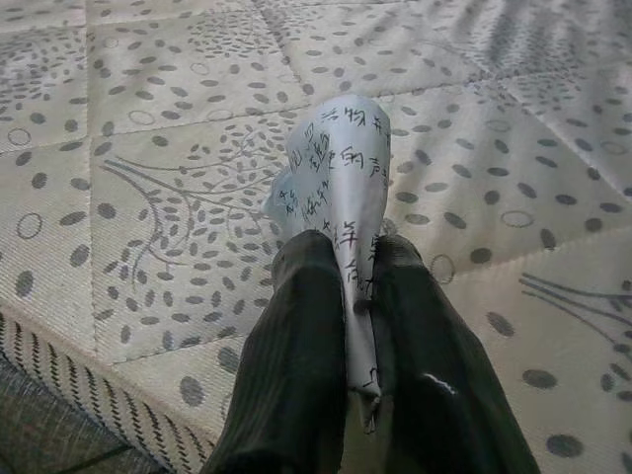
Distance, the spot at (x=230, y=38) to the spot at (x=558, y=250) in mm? Approximately 185 mm
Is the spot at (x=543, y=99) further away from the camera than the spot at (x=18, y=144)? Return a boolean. True
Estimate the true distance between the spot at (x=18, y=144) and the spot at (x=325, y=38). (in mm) Approximately 152 mm
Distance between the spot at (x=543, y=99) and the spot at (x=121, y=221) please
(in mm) Approximately 194 mm
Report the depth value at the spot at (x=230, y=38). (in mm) Approximately 211 mm
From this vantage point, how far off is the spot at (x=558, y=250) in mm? Approximately 134 mm
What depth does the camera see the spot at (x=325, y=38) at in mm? Approximately 216 mm
